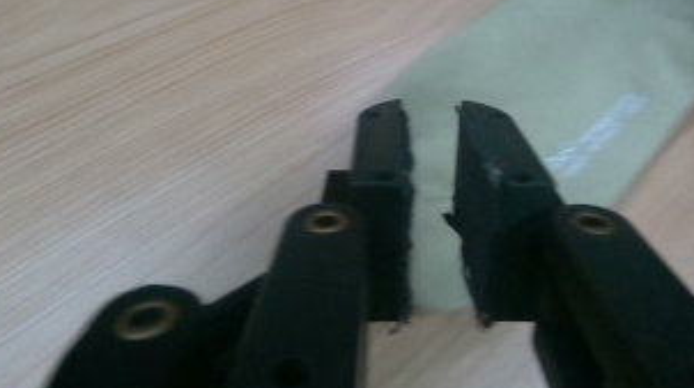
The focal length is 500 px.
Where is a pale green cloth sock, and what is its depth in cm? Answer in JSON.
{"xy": [596, 56], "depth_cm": 18.8}
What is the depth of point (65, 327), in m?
0.133
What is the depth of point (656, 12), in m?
0.199
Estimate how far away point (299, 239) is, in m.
0.070
